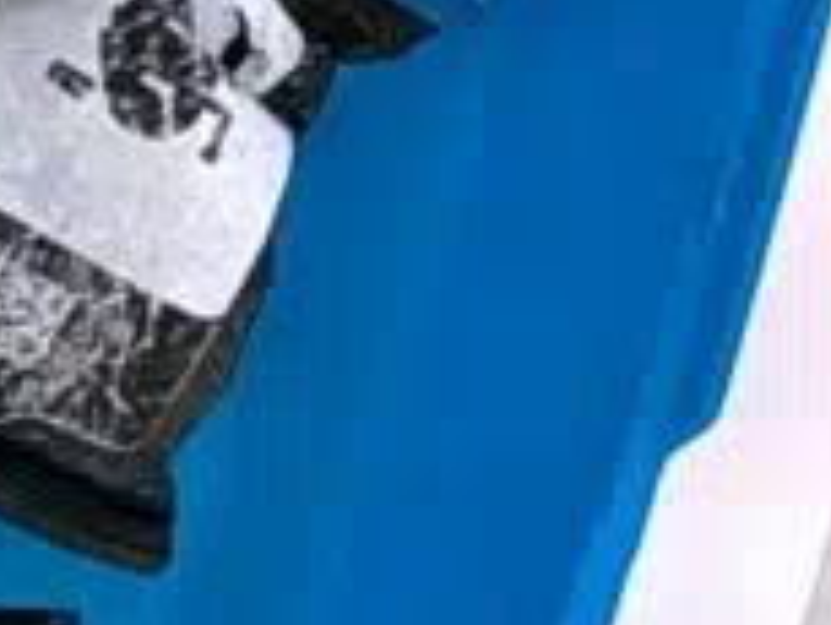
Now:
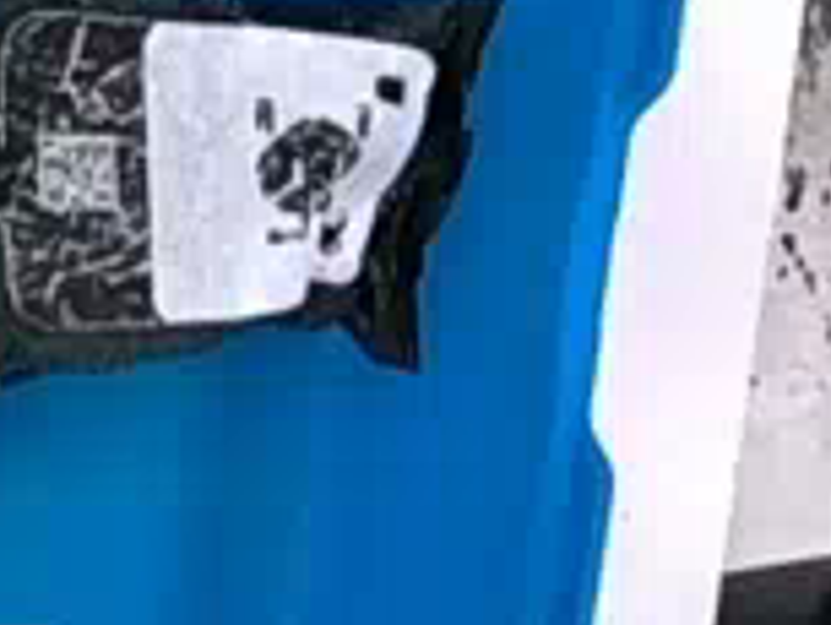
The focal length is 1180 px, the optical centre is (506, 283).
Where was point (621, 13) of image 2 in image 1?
[668, 337]
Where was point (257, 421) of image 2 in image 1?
out of view
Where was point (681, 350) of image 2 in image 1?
[723, 606]
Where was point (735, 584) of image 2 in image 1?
out of view
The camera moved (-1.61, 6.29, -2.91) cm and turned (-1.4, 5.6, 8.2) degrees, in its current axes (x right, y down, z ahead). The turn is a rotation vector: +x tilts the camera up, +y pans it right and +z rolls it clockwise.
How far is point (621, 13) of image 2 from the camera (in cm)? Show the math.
In image 1: (668, 337)
Lens distortion: small
Corrected for the turn = (668, 337) rotated by (1.4, -5.6, -8.2) degrees = (556, 293)
Shift in y = 293 - 13 = 280 px
Pixels from centre = 293 - 283 = 10 px
Depth = (focal length × move down - pixels from centre × move ahead) / shift = (1180 × 6.29 - 10 × (-2.91)) / 280 = (7422.2 - (-29.1)) / 280 = 7451.3 / 280 = 26.6 cm
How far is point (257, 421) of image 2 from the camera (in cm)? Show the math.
In image 1: out of view, so can't triangulate
Depth by eye ≈ 28.9 cm
